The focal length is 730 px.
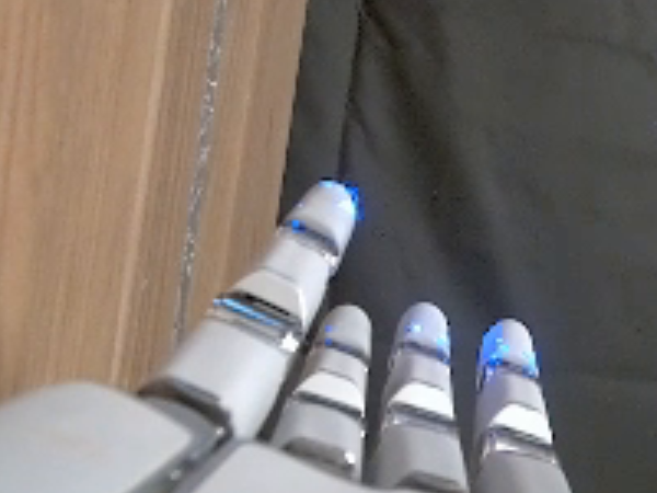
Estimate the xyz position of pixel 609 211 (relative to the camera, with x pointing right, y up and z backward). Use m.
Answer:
(0.266, 0.032, -0.654)

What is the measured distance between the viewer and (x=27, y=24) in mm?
238

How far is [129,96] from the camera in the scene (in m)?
0.318

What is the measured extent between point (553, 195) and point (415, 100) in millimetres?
150

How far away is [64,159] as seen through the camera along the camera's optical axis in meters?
0.268

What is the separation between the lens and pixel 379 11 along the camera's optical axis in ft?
2.244

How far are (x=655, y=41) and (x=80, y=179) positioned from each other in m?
0.565

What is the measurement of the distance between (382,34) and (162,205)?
0.374 m

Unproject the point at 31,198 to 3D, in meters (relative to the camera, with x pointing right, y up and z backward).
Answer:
(-0.085, 0.012, -0.251)

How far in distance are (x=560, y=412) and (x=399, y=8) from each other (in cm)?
37.4

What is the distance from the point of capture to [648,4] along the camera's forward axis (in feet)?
2.164

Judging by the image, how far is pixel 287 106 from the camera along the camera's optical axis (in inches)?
25.12

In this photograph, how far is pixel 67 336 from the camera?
11.21 inches

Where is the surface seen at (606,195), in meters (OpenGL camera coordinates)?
(0.263, 0.046, -0.655)

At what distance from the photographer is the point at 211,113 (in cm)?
43.1

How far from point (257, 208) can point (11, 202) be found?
342 millimetres

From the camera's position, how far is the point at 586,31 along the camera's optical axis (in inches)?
26.11

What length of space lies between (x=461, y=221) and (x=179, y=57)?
0.359 metres
